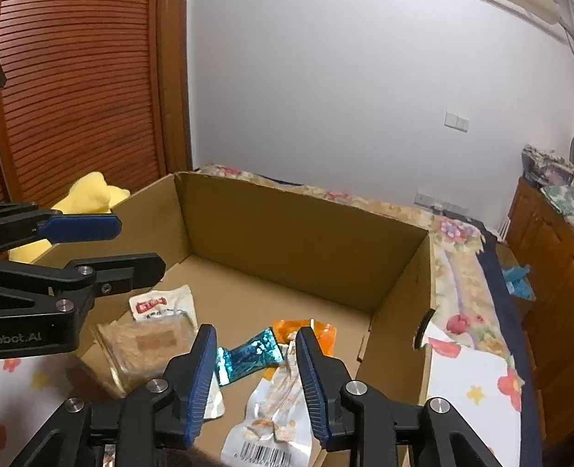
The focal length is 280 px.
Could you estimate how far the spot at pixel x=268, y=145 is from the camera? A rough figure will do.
207 centimeters
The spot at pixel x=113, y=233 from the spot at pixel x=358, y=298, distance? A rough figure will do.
26 centimeters
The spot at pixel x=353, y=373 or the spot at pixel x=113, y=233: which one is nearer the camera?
the spot at pixel x=113, y=233
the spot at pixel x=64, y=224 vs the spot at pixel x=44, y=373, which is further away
the spot at pixel x=44, y=373
